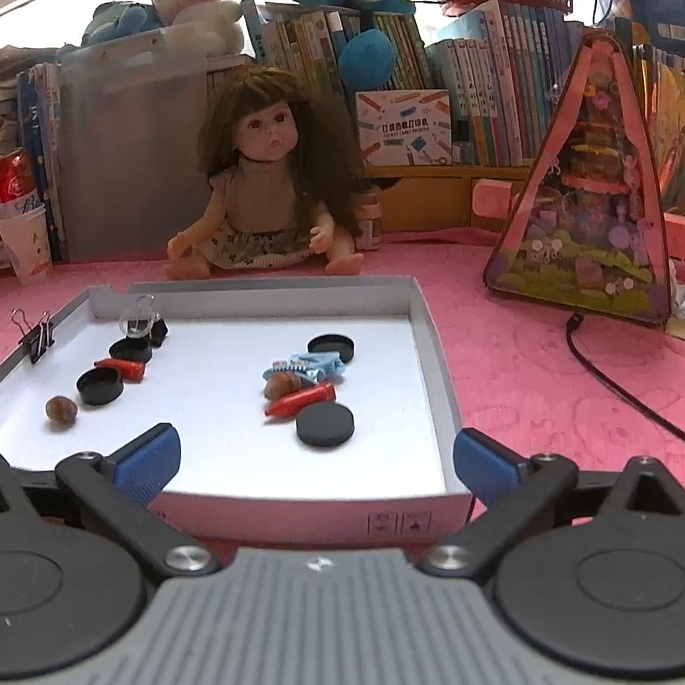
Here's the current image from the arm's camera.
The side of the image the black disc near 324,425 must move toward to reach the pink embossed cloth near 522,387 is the right.
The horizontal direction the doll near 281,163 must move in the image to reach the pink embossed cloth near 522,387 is right.
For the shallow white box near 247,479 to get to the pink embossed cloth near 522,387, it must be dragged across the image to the right.
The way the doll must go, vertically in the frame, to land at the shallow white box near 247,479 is down.
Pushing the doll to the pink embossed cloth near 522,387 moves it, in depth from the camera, closer
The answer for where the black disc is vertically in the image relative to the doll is down.
